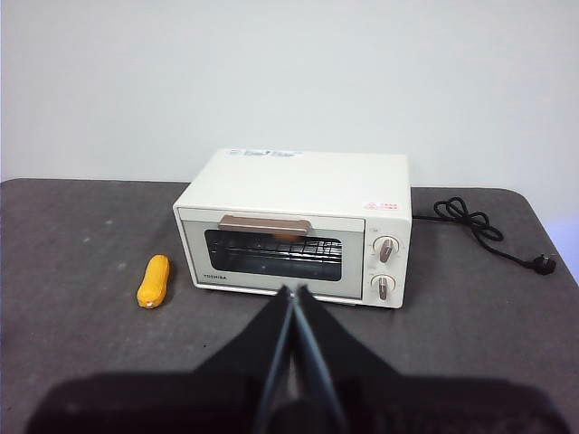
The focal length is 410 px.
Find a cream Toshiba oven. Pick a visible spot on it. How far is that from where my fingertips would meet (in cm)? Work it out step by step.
Where the fingertips would meet: pixel (299, 313), depth ≈ 12.3 cm
Cream Toshiba oven: pixel (270, 219), depth ≈ 60.0 cm
Ahead = object depth - fingertip depth = 60.0 - 12.3 = 47.7 cm
Right of the fingertips ≈ -4.0 cm
Down from the fingertips ≈ -2.4 cm
Distance = √(ahead² + right² + down²) = √(47.7² + (-4.0)² + (-2.4)²) = 47.9 cm
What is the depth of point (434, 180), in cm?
101.4
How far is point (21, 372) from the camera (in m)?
0.612
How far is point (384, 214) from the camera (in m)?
0.569
